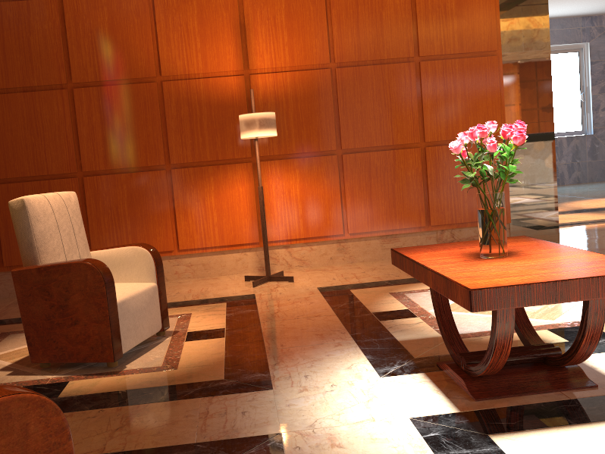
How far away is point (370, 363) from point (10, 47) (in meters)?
4.52

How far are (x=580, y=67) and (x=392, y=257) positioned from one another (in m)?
12.7

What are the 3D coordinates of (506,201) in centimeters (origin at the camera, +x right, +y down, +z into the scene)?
(197, -25, 655)

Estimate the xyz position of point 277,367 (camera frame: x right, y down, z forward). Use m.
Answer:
(-0.13, 0.71, 3.41)

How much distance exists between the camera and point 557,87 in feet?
47.2

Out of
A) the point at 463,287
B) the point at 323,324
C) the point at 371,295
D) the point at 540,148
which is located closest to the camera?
the point at 463,287

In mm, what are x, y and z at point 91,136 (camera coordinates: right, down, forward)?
(-1922, -821, 6060)

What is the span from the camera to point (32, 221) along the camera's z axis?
3.71 metres

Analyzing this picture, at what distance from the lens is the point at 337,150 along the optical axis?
6.33 m

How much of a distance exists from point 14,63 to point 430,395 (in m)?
4.89

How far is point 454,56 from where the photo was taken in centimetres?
637

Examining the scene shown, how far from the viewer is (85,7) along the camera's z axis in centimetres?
595

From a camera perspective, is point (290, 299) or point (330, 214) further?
point (330, 214)

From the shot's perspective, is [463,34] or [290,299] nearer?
[290,299]

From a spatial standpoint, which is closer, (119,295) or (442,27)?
(119,295)

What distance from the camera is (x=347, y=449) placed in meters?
2.40

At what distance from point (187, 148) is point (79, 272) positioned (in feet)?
9.16

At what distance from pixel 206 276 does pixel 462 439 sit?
4.22 metres

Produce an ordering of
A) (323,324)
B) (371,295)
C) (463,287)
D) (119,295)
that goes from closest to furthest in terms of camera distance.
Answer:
(463,287)
(119,295)
(323,324)
(371,295)

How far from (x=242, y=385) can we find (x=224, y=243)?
3197 millimetres

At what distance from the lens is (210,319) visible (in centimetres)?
459

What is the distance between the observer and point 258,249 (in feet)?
20.9

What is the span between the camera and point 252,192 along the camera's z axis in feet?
20.5
